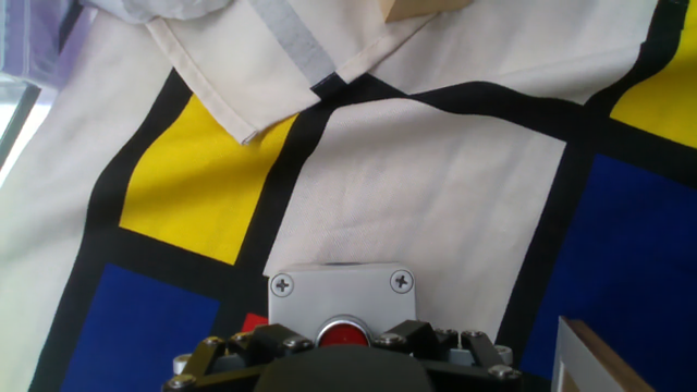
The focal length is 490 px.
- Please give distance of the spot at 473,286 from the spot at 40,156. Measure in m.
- 0.311 m
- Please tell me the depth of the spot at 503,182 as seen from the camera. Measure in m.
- Around 0.342 m.
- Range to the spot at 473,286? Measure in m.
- It's about 0.341 m away.
